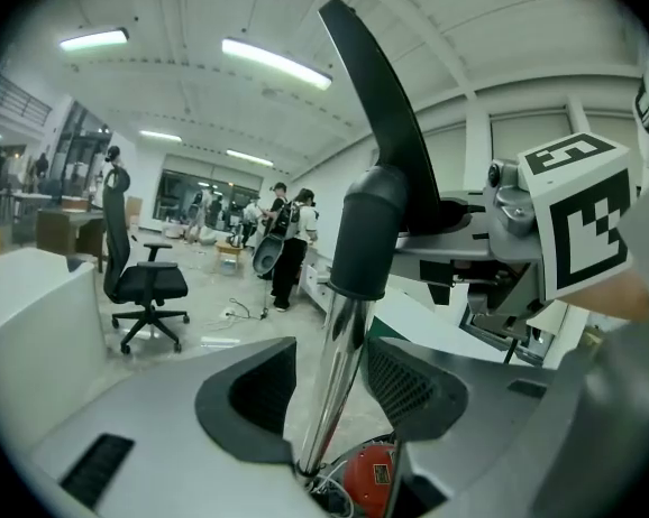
Q: Camera distance of the dark blade?
A: around 0.07 m
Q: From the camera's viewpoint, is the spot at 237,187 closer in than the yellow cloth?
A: no yellow cloth in view
Q: Could you check which is nearer to the camera, the spot at 392,285 or the spot at 237,199?
A: the spot at 392,285
Q: Where in the image do you see the chrome wand, and how far from the camera (in meters)?
A: 334,358, 0.10 m
